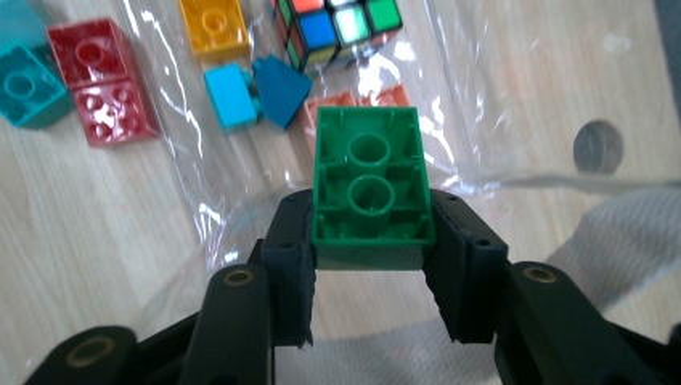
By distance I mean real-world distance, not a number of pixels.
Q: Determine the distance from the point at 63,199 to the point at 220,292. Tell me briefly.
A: My estimate is 200mm.
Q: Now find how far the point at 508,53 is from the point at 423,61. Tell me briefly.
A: Approximately 70mm.
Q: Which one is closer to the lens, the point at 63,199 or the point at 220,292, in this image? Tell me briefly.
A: That would be the point at 220,292.
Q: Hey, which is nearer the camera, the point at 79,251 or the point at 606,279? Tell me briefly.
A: Should be the point at 606,279.
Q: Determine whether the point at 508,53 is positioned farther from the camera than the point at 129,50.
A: yes
